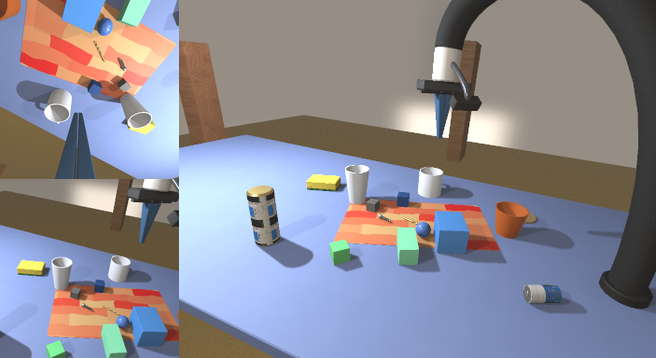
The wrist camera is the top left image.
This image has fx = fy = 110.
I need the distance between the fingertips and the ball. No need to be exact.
Roughly 227 mm.
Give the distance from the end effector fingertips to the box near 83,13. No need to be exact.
Roughly 207 mm.
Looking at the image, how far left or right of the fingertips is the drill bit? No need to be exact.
58 mm to the right or so.
